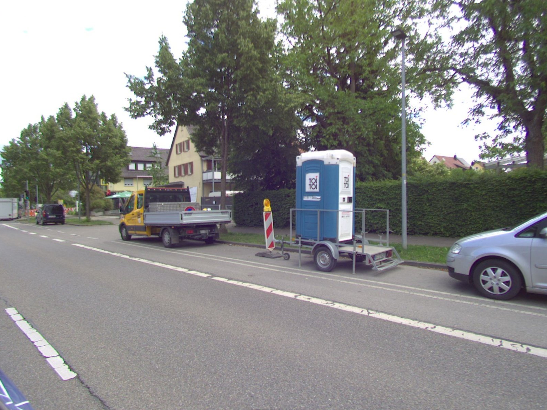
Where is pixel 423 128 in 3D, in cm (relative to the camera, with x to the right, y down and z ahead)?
(1044, -518, 2402)

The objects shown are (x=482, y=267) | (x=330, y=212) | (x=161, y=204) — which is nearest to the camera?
(x=482, y=267)

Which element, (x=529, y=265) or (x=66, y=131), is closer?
(x=529, y=265)

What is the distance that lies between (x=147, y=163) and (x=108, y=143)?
3541 cm

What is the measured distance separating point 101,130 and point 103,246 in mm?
18091

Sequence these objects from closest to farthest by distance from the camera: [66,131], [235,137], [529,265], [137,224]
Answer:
[529,265], [137,224], [235,137], [66,131]

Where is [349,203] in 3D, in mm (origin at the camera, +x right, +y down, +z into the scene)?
(1835, -29, 8283)

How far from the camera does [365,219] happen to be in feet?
23.4

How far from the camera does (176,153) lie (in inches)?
1656

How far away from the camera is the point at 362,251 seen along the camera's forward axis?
7779mm

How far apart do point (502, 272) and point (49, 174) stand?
144 ft

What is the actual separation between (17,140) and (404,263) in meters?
45.8

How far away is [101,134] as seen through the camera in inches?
1143

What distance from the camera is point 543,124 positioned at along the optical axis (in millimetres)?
13882

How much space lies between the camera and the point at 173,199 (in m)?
14.2

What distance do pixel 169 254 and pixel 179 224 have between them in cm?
98

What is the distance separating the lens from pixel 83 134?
85.6 ft

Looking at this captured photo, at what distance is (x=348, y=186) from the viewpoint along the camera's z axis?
8.19 metres

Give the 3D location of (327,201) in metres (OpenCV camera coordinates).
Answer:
(1.24, -0.09, 7.91)

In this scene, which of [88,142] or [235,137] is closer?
[235,137]

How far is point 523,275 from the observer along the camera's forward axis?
5.17 m

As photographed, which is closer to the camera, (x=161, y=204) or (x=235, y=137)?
(x=161, y=204)

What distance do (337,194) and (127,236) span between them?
1056 centimetres
